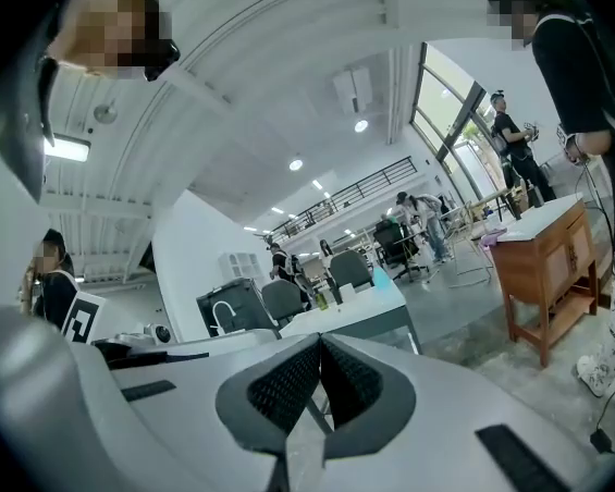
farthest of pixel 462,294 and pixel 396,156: pixel 396,156
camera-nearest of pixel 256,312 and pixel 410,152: pixel 256,312
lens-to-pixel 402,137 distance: 5.55 m
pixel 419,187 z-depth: 5.46 m
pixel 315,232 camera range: 7.07 m
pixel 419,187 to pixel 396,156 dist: 1.75 m
